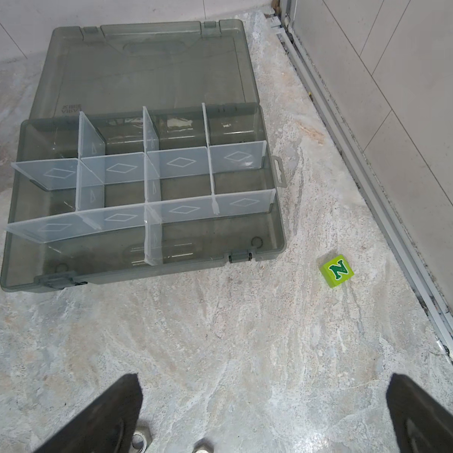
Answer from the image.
Which half of the photo should I crop off to keep the part of the smoky grey organizer box at (125, 134), left or right?
a: left
b: right
-> b
Would the NumPy slice img[:, :img.shape[1] // 2] include the green cube block at (336, 271)?
a: no
b: yes
-> a
Would the smoky grey organizer box at (125, 134) be left of centre in a horizontally flipped copy of this image?
a: yes
b: no
-> b
